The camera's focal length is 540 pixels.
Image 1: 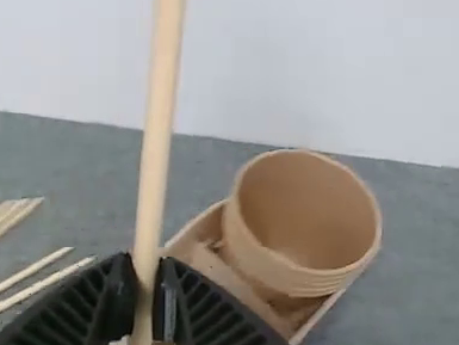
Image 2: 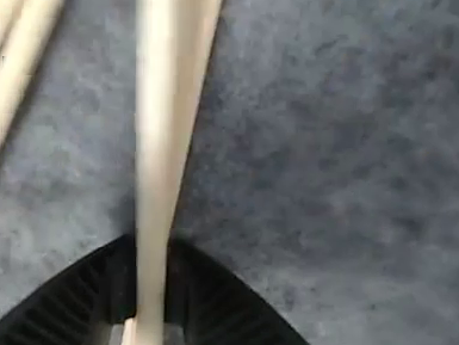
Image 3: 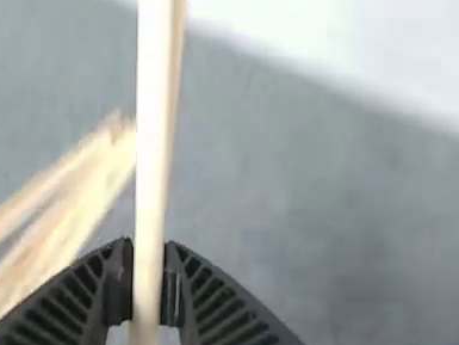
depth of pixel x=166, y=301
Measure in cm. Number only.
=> 12.1
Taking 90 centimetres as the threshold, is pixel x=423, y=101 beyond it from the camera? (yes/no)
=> No.
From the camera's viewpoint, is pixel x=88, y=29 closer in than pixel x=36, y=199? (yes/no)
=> No.
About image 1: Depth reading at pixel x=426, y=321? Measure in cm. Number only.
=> 44.8
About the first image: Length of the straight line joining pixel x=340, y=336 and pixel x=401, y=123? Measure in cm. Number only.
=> 22.3
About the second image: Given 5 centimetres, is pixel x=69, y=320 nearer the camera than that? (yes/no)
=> No.
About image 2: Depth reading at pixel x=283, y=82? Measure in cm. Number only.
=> 10.7
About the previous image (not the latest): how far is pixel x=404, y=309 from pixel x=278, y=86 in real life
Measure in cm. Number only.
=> 6.1
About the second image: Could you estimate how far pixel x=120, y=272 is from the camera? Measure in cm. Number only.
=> 10.9
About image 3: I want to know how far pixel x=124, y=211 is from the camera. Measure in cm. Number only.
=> 35.7
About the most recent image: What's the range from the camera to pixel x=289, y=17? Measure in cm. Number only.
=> 39.0
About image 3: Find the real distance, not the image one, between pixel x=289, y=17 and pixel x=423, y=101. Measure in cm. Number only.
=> 12.0
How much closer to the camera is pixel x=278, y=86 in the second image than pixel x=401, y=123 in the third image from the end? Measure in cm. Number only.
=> 43.0
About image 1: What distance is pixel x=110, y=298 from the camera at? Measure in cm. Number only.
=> 11.1
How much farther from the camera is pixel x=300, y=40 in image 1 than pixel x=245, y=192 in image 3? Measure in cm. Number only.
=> 8.4
